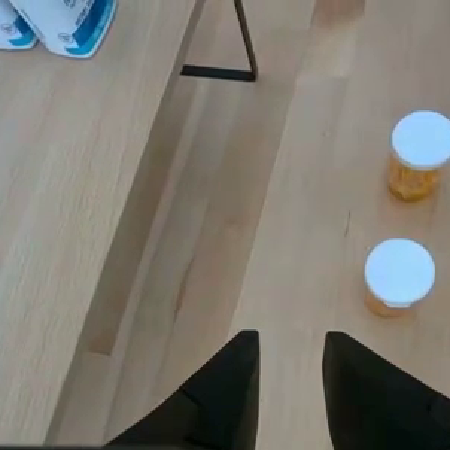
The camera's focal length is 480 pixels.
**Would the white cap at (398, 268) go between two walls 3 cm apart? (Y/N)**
N

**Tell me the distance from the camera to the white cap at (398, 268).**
32.1 cm

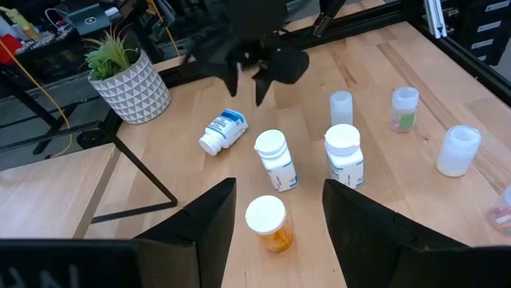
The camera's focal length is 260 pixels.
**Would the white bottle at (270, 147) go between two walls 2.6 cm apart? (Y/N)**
N

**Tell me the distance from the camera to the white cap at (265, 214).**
28.6 cm

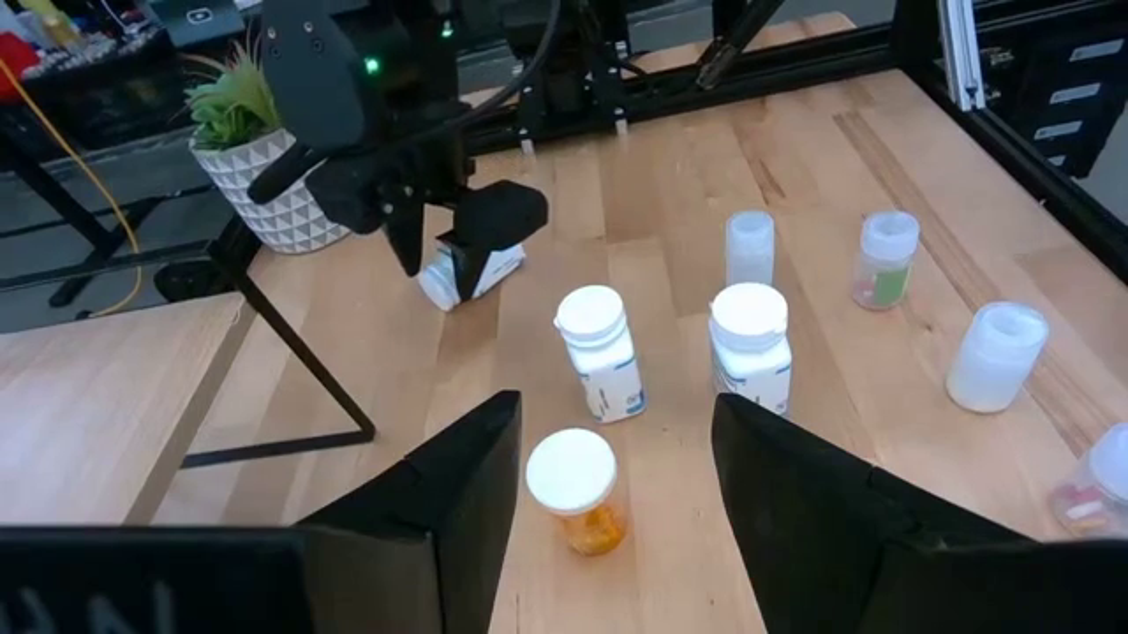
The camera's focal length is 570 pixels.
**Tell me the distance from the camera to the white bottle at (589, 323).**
32.7 cm

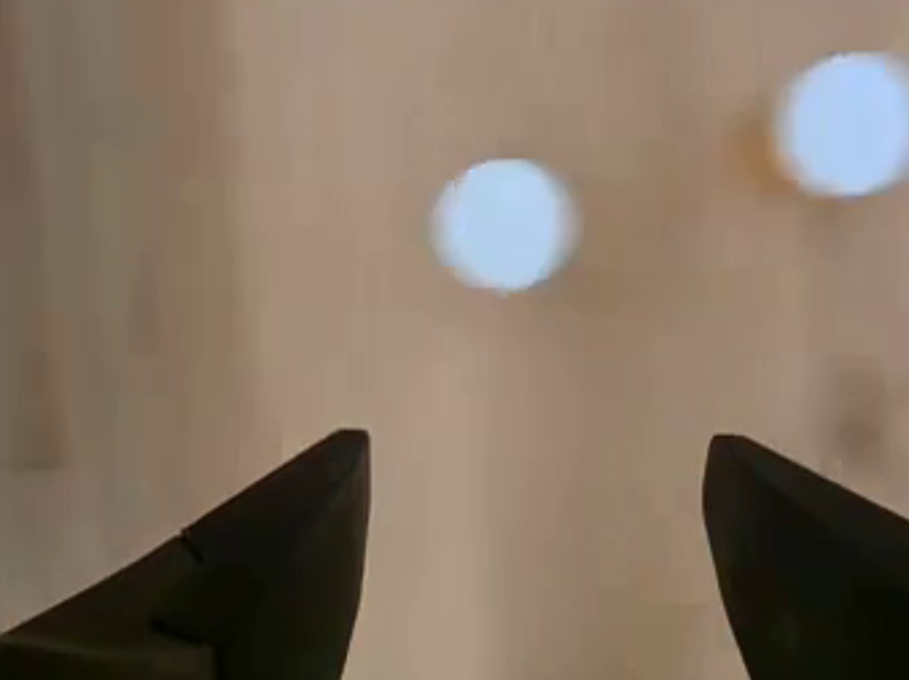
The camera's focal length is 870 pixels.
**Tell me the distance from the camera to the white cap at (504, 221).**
29.5 cm

